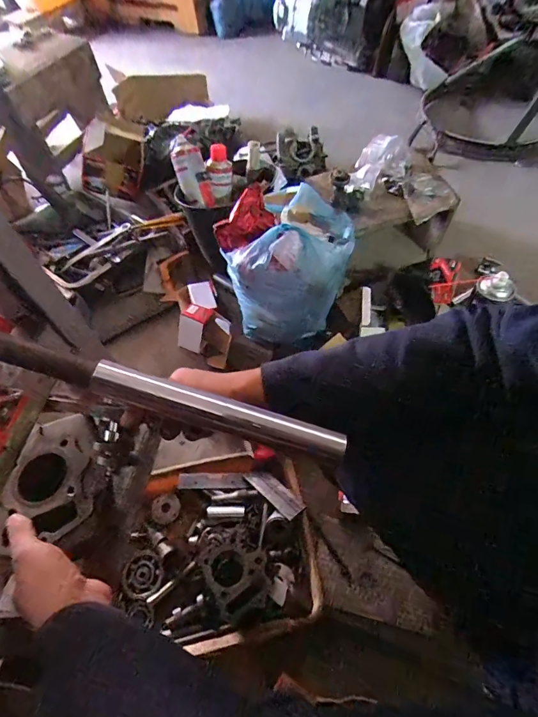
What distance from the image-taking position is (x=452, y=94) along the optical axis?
1491mm

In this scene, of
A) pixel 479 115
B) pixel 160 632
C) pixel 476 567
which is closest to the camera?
pixel 476 567

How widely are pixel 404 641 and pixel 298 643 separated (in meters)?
0.156

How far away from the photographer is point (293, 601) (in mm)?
613

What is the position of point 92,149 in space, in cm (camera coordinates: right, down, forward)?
(-49.5, -58.7, 110.9)

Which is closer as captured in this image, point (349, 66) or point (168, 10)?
point (349, 66)

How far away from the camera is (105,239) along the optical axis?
107.4cm

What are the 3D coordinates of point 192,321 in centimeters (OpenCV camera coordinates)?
(-16.4, -8.0, 83.9)

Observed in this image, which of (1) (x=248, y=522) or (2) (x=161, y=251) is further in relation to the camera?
(2) (x=161, y=251)

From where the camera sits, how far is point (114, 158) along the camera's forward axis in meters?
1.132

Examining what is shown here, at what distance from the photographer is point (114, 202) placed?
3.830ft

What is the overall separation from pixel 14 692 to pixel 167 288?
78.7 centimetres

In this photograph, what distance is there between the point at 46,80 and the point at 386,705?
1814mm

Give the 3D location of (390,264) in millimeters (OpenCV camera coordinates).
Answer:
(313, -243, 1015)

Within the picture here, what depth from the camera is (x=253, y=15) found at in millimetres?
1875

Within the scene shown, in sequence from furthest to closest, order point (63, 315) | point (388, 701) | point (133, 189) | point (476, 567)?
point (133, 189)
point (63, 315)
point (388, 701)
point (476, 567)

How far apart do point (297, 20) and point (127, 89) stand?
2.141ft

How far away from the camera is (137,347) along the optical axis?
1024mm

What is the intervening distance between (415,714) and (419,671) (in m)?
0.049

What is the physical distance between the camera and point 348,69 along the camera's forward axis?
1.578m

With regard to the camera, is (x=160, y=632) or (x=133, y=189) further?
(x=133, y=189)

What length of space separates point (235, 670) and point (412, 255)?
0.919 metres

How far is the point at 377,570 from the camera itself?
641mm
